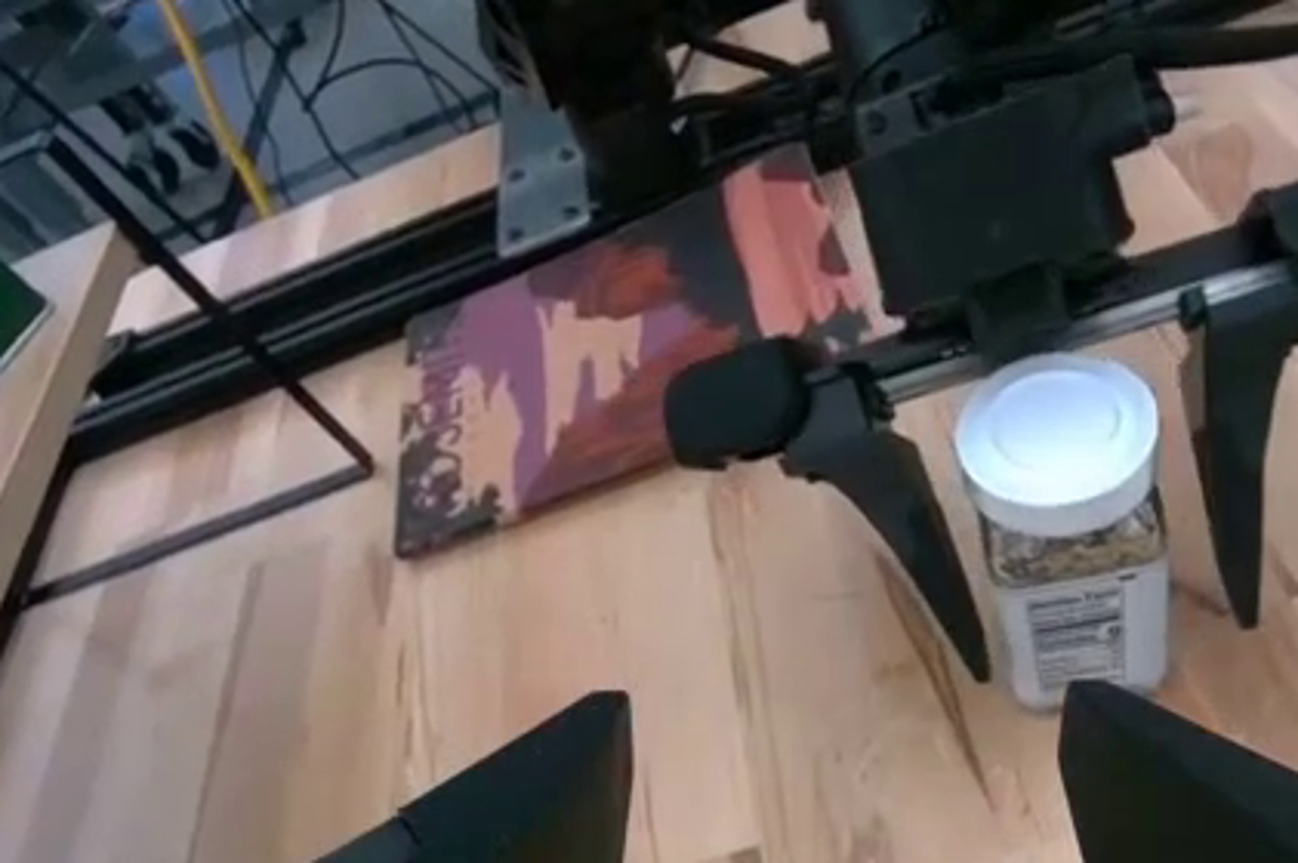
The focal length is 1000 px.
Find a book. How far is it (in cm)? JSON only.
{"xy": [547, 362], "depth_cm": 45.4}
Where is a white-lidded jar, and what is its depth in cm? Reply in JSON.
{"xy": [1059, 420], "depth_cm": 22.3}
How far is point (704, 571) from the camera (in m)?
0.369
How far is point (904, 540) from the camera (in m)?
0.260
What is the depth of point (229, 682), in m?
0.415
